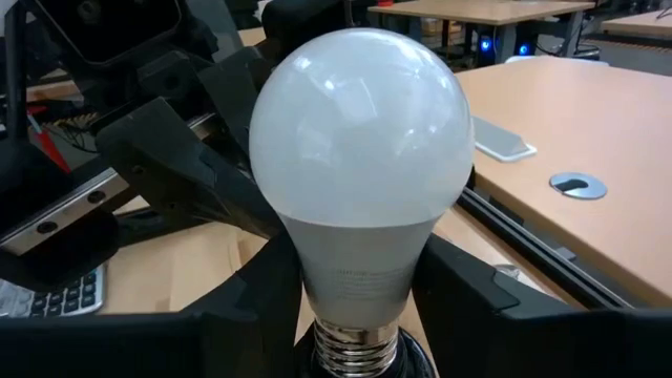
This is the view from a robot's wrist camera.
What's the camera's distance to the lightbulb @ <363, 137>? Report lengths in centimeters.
Roughly 7 centimeters from the viewpoint.

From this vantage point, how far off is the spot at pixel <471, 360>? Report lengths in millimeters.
73 millimeters, roughly.

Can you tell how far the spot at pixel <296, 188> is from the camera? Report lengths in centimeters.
7 centimeters or so.

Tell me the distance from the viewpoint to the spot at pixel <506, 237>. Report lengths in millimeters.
I'd estimate 441 millimeters.

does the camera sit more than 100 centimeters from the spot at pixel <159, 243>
No.

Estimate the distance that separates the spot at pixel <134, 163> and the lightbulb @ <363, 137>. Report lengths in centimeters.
Roughly 10 centimeters.

